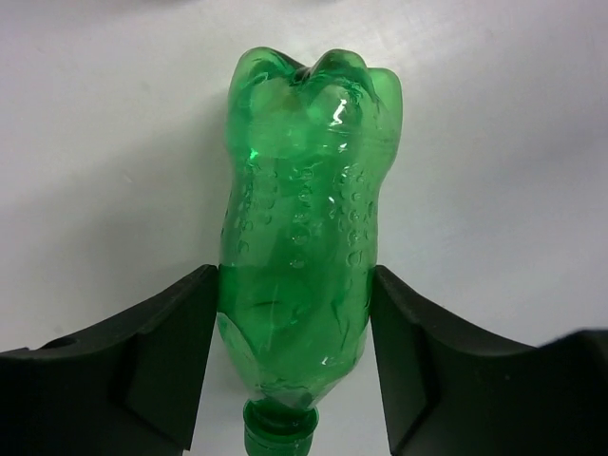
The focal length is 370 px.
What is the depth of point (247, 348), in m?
0.137
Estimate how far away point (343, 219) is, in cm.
13.2
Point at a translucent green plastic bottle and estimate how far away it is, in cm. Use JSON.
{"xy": [313, 133], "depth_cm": 12.2}
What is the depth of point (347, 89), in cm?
11.9
